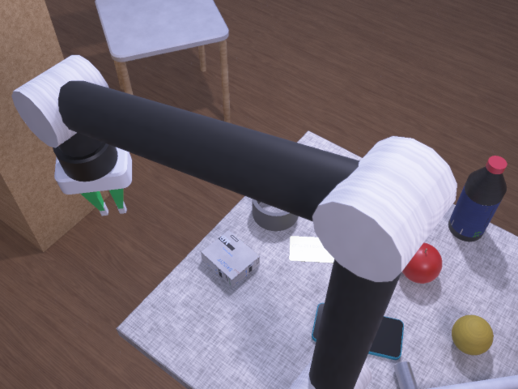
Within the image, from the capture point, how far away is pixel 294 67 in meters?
2.66

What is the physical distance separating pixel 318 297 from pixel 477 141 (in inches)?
64.83

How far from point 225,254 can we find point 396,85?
182.8cm

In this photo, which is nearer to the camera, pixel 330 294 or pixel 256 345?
pixel 330 294

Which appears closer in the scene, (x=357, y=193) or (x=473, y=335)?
(x=357, y=193)

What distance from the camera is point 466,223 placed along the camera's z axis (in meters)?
1.02

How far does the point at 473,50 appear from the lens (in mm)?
2744

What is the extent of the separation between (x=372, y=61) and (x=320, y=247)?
1855mm

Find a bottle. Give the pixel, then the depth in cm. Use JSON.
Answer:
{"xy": [478, 200], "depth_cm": 96.6}

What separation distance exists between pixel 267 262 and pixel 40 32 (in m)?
1.00

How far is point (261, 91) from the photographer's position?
8.397 feet

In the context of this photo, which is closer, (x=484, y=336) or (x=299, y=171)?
(x=299, y=171)

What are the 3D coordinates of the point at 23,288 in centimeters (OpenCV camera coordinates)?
(-80.3, 32.2, 192.2)

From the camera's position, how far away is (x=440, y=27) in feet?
9.40

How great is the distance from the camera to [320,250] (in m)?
1.04

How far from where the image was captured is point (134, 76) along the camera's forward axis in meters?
2.62

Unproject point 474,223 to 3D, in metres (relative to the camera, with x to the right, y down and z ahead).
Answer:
(0.387, 0.052, 1.010)

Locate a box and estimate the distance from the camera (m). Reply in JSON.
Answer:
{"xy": [230, 258], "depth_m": 1.000}

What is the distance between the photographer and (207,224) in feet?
6.87
